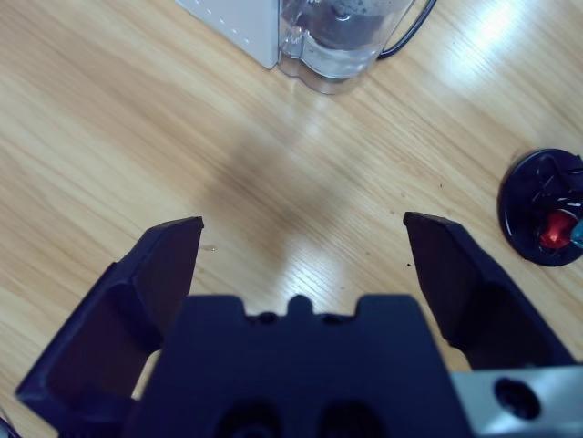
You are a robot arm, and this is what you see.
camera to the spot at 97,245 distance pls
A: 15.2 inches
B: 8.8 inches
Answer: B
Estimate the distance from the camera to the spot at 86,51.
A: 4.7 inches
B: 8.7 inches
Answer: B
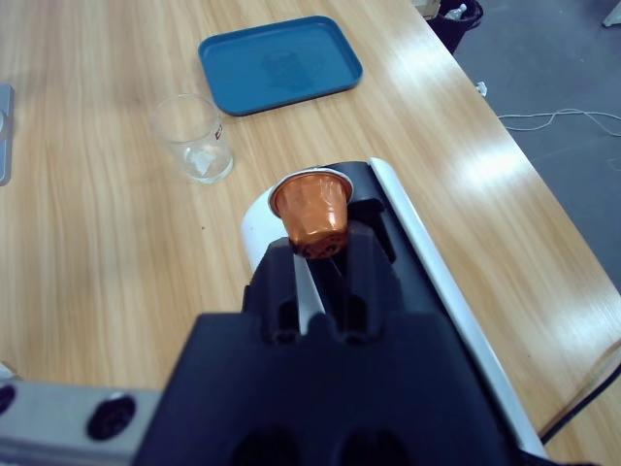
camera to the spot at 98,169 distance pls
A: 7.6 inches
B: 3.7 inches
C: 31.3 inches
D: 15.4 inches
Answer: D
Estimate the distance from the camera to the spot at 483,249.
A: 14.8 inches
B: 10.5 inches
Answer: A
